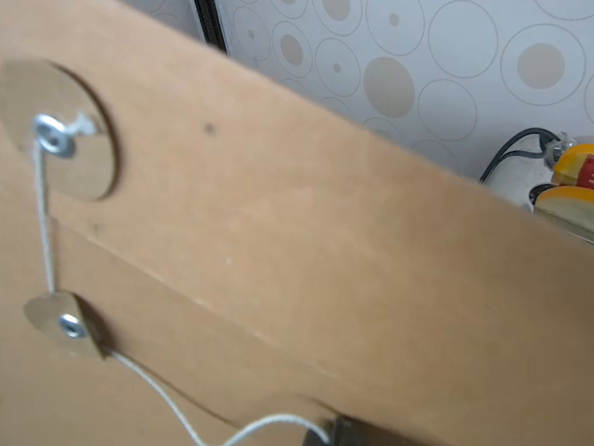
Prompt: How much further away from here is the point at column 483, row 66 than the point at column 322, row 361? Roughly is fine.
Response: about 18 inches

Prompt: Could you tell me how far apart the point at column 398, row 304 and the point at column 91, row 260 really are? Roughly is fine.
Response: about 3 inches

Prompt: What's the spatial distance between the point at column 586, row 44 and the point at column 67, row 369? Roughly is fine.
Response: about 22 inches

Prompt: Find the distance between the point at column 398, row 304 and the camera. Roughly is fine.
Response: about 3 inches

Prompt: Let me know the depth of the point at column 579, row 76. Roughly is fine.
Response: about 18 inches

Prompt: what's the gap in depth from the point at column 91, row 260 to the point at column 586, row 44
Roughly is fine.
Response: about 13 inches

